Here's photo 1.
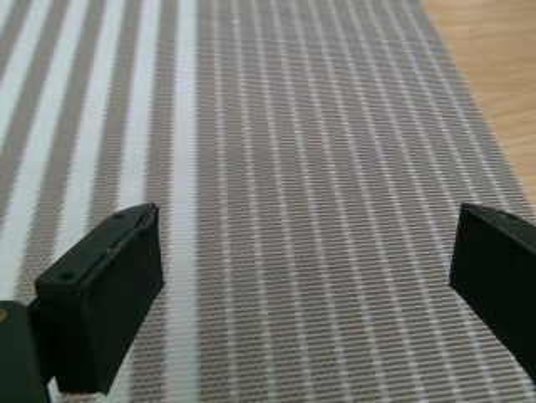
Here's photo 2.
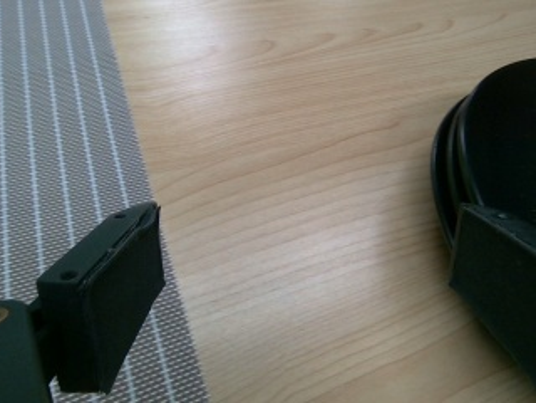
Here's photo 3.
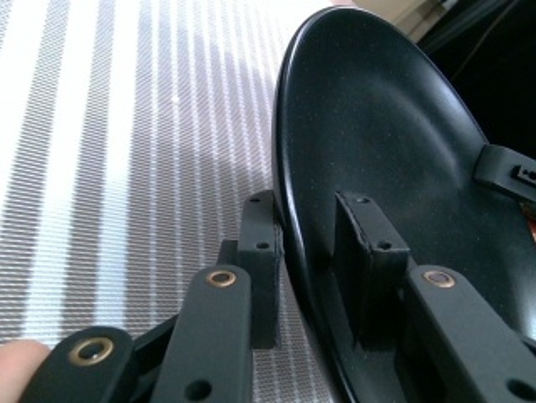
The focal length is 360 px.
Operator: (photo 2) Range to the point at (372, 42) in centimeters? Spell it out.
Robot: twenty-seven centimetres
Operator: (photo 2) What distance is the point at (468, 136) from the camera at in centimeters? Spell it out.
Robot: seventeen centimetres
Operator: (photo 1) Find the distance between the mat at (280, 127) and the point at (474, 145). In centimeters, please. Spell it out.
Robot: ten centimetres
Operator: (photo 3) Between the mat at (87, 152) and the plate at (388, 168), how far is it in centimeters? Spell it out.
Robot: fifteen centimetres
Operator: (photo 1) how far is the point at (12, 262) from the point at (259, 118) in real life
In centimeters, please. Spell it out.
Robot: twelve centimetres
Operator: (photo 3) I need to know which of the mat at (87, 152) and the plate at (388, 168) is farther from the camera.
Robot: the plate
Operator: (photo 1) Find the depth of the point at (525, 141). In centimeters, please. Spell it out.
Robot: eighteen centimetres
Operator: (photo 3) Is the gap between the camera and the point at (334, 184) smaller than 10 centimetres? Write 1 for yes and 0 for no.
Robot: 0
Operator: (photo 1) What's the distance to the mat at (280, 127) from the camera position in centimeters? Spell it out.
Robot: eighteen centimetres
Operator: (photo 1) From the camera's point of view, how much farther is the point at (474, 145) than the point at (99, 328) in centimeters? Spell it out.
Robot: eleven centimetres
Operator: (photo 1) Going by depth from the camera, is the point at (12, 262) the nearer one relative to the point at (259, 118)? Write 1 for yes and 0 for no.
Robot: 1
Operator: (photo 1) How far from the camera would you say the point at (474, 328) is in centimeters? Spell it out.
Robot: fourteen centimetres
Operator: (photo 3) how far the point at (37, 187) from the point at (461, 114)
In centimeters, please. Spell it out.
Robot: twenty-three centimetres
